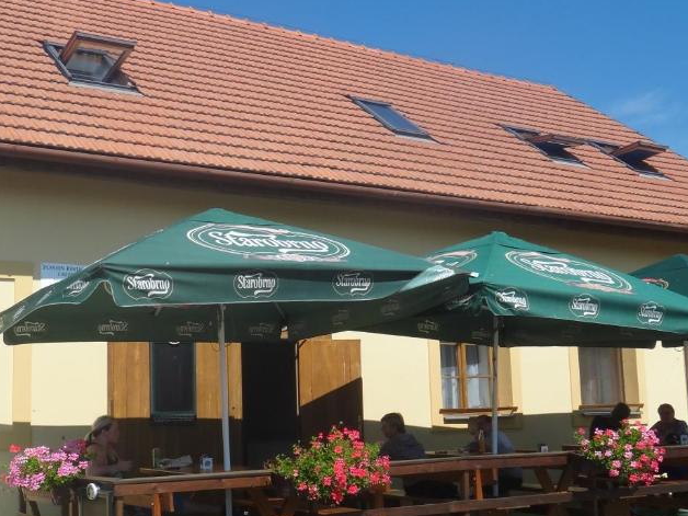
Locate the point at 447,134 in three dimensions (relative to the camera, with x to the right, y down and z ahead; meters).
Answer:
(1.45, -1.75, 13.58)

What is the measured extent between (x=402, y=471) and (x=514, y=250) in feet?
7.72

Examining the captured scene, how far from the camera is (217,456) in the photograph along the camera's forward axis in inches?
361

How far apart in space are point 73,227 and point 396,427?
355 centimetres

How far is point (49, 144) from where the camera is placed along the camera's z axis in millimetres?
8565

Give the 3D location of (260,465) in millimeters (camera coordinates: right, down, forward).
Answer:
(-905, 2236, 10168)

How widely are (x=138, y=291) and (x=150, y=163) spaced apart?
3.78 m

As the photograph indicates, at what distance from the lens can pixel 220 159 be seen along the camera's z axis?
968 centimetres

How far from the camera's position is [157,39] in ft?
41.7

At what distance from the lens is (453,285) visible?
695cm

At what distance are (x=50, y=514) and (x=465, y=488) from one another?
3.70 meters

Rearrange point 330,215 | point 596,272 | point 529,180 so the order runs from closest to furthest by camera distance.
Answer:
point 596,272 < point 330,215 < point 529,180

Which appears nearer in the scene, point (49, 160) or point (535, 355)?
point (49, 160)

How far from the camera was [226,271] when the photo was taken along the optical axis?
581 centimetres

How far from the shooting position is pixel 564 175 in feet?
44.4

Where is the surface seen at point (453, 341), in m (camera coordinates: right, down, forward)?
(1.02, 0.79, 9.04)

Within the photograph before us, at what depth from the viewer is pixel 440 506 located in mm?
6769

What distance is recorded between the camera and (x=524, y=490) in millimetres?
8397

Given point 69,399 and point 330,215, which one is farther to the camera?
point 330,215

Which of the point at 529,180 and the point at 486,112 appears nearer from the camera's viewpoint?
the point at 529,180

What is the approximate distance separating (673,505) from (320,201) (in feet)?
15.3

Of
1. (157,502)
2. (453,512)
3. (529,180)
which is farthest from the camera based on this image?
(529,180)

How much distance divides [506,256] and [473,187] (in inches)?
159
